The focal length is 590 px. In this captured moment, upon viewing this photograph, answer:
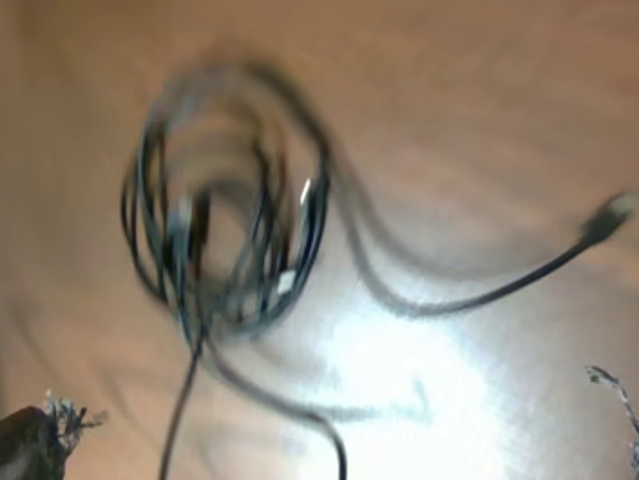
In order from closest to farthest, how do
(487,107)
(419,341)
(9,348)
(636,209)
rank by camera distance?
(636,209), (487,107), (419,341), (9,348)

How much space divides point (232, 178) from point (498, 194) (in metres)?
0.171

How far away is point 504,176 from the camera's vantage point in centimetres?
30.6

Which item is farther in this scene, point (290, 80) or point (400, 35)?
point (290, 80)

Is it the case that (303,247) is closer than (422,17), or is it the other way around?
(422,17)

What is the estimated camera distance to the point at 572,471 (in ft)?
1.022

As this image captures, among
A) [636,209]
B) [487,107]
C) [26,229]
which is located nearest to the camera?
[636,209]

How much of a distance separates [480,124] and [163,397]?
0.306 meters

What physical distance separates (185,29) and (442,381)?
27.6 centimetres

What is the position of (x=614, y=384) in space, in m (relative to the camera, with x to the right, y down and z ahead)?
(0.151, 0.074, 0.295)

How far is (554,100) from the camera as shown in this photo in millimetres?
289

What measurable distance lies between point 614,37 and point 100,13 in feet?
1.104

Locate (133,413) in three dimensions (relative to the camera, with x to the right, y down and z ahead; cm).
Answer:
(-14.8, 13.8, 46.7)

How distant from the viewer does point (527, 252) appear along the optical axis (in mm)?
306

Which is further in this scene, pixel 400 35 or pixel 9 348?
pixel 9 348

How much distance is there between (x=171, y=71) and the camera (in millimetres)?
398

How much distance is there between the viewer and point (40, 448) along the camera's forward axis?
9.2 centimetres

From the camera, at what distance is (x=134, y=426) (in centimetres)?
46.9

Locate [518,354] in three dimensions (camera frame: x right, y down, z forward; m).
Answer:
(0.108, 0.062, 0.316)

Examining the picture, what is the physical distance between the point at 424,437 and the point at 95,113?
32.4 cm

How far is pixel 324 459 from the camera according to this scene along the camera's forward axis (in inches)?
15.22

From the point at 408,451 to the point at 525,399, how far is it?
8.2 cm

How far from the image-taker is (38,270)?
494 mm
